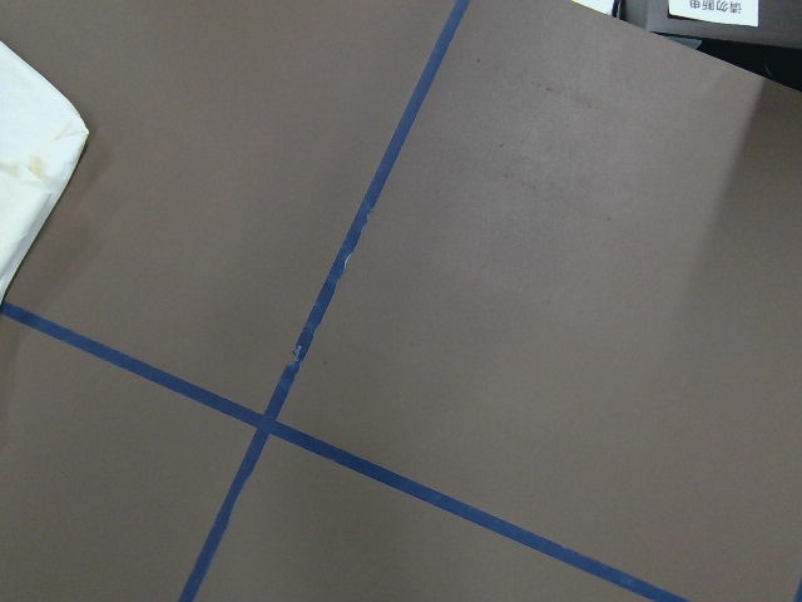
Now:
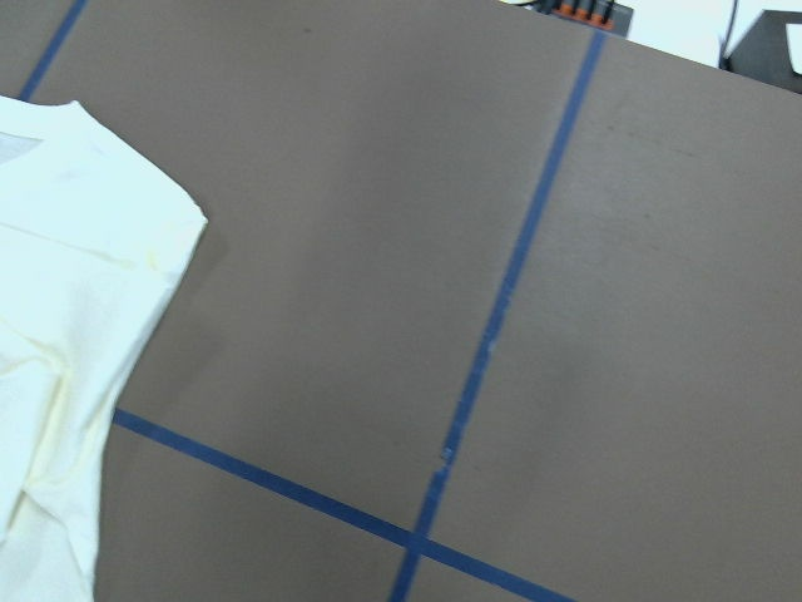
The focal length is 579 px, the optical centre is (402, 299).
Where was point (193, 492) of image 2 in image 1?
[72, 375]
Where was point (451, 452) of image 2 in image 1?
[303, 349]
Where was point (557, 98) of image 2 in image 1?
[429, 28]
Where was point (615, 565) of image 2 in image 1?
[437, 449]
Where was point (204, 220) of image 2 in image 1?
[86, 131]
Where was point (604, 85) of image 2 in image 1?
[476, 18]
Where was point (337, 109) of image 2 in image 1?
[220, 28]
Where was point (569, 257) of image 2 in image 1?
[425, 181]
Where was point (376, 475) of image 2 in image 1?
[235, 367]
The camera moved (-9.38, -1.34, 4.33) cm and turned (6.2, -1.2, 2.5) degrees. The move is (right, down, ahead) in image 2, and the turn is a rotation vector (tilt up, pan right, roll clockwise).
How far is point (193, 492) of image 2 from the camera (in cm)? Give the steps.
Same point in image 1: (72, 375)
Lens distortion: small
Corrected for the turn = (72, 375) rotated by (-6.2, 1.2, -2.5) degrees = (86, 453)
Shift in x = 86 - 193 = -107 px
Pixels from centre = 86 - 402 = -316 px
Depth = (focal length * move right - pixels from centre * move ahead) / shift = (579 * (-9.38) - (-316) * 4.33) / (-107) = (-5431.02 - (-1368.28)) / (-107) = -4062.74 / (-107) = 38.0 cm
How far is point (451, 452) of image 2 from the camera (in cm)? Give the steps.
Same point in image 1: (303, 349)
Lens distortion: small
Corrected for the turn = (303, 349) rotated by (-6.2, 1.2, -2.5) degrees = (318, 417)
Shift in x = 318 - 451 = -133 px
Pixels from centre = 318 - 402 = -84 px
Depth = (focal length * move right - pixels from centre * move ahead) / shift = (579 * (-9.38) - (-84) * 4.33) / (-133) = (-5431.02 - (-363.72)) / (-133) = -5067.3 / (-133) = 38.1 cm
